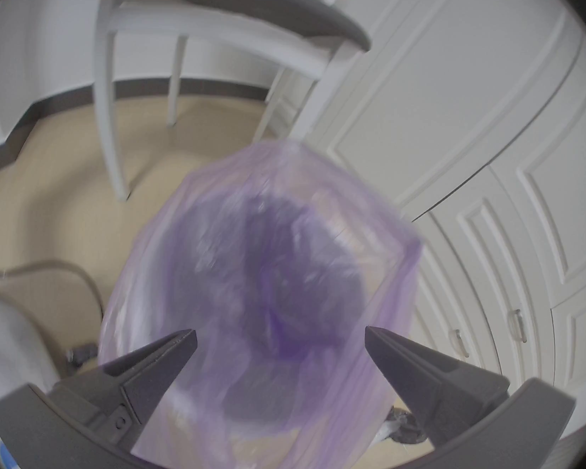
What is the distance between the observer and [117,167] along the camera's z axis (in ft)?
0.849

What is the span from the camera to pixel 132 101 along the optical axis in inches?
19.48

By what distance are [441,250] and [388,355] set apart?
0.487m

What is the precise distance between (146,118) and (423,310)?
1.157 meters

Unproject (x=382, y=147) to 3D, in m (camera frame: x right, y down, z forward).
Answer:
(0.255, -0.244, 0.465)

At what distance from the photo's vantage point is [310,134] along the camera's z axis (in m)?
0.639

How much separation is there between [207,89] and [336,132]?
0.692 metres

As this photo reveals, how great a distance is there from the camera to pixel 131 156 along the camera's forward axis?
15.37 inches

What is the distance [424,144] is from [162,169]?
69.4cm

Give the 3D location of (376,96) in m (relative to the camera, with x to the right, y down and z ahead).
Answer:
(0.242, -0.388, 0.424)

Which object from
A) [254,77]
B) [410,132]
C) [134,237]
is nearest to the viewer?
[134,237]

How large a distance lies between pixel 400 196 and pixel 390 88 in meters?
0.301

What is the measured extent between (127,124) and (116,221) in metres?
0.432

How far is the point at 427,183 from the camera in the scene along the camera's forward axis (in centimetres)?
40.3

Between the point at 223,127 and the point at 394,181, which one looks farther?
the point at 223,127

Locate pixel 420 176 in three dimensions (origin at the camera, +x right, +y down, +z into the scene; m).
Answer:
(0.330, -0.150, 0.413)

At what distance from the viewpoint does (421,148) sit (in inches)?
15.32

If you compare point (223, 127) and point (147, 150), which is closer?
point (147, 150)

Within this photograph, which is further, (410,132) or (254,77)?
(254,77)

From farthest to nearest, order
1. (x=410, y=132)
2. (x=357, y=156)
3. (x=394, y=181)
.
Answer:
(x=357, y=156), (x=394, y=181), (x=410, y=132)

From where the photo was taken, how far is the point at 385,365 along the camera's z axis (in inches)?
2.77

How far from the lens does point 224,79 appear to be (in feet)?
2.338

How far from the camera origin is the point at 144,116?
487 millimetres
